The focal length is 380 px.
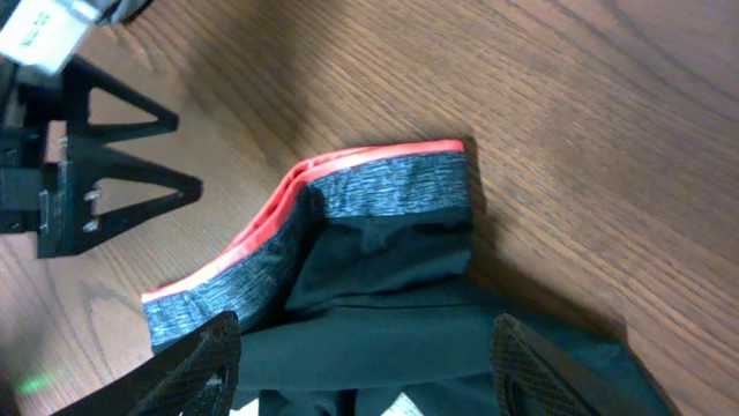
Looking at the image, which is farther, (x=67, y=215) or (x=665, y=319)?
(x=665, y=319)

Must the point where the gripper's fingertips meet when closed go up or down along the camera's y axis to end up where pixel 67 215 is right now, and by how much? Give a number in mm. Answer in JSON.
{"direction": "up", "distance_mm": 30}

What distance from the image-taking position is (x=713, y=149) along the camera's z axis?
0.731 feet

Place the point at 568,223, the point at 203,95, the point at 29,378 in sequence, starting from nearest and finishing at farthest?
1. the point at 568,223
2. the point at 203,95
3. the point at 29,378

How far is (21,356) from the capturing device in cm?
38.9

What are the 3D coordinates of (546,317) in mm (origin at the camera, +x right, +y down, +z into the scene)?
(115, 70, 236)

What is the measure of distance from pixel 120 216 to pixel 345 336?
149mm

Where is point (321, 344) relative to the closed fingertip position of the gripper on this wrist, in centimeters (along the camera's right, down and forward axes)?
(-2.6, 4.6, 12.3)

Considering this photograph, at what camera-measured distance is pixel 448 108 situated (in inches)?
10.72

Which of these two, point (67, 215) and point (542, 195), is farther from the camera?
point (542, 195)

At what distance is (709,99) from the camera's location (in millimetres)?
225

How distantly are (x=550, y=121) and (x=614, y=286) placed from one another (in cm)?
11.3

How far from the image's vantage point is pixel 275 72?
31.8 cm

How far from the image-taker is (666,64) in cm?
23.3

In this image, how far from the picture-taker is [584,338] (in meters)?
0.224

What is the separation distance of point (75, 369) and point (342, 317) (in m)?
0.324

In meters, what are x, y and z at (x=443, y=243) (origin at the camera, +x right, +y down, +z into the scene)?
(0.046, 0.022, 0.222)

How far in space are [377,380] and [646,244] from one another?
0.606ft

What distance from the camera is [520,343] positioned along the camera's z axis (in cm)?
7.8

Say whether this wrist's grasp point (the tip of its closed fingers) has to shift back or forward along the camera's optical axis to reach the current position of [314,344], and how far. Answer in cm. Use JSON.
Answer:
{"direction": "forward", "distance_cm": 12.4}

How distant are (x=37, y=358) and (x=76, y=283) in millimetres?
93

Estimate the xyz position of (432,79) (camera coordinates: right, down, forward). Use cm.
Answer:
(4.9, -9.4, 27.7)

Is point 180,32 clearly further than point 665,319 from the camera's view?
Yes

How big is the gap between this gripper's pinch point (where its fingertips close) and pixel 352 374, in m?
0.137

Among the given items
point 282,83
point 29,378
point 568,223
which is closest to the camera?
point 568,223

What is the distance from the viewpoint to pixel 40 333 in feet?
1.254

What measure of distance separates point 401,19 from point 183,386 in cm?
28.8
